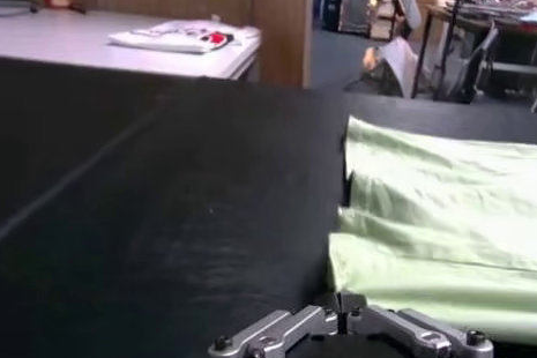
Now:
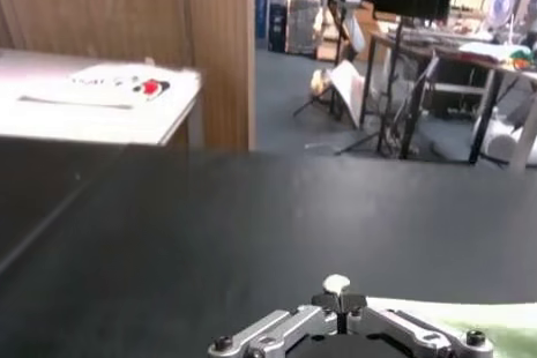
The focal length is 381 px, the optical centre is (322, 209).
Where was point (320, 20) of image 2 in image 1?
out of view
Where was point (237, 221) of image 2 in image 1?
[295, 134]
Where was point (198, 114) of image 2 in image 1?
[256, 73]
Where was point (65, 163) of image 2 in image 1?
[149, 87]
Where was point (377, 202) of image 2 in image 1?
[423, 130]
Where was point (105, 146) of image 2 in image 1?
[181, 78]
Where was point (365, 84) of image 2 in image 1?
[418, 63]
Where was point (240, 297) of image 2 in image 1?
[298, 182]
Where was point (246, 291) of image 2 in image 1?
[303, 178]
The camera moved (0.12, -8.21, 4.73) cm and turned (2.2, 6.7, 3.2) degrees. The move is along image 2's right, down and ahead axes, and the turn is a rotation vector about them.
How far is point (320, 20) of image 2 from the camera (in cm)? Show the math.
Match in image 1: out of view, so can't triangulate
Depth by eye ≈ 390.5 cm
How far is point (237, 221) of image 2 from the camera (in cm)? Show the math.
Match in image 1: (295, 134)
Lens distortion: small
Without the rotation = (295, 134) rotated by (-2.2, -6.7, -3.2) degrees = (246, 151)
Parallax in y = 151 - 221 = -70 px
Pixels from centre = 151 - 209 = -58 px
Depth = (focal length × move down - pixels from centre × move ahead) / parallax = (381 × (-8.21) - (-58) × 4.73) / (-70) = (-3128.01 - (-274.34)) / (-70) = -2853.67 / (-70) = 40.8 cm
